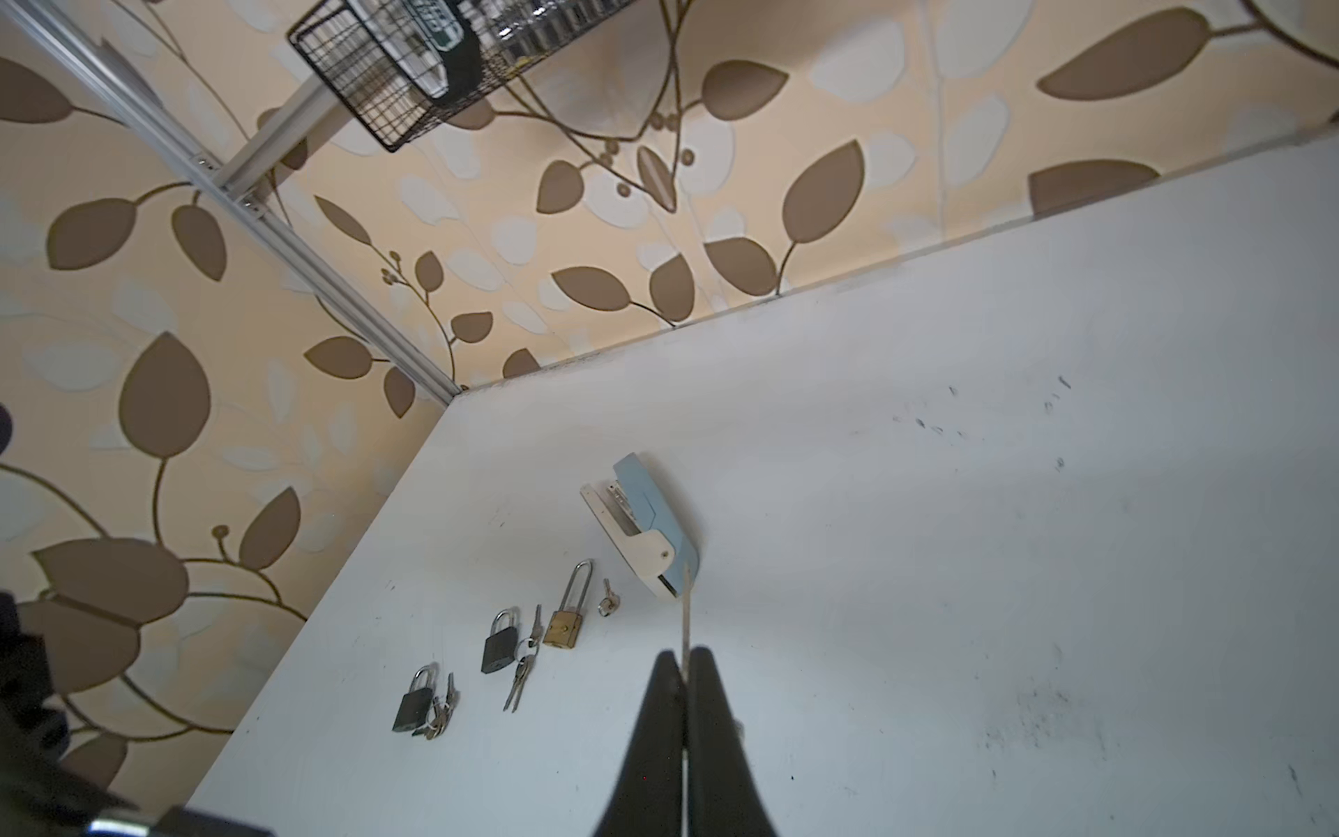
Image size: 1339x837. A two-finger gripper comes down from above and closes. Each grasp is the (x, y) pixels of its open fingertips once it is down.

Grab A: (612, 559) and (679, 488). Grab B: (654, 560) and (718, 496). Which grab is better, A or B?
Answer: A

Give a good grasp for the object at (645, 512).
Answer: [[621, 566], [683, 503]]

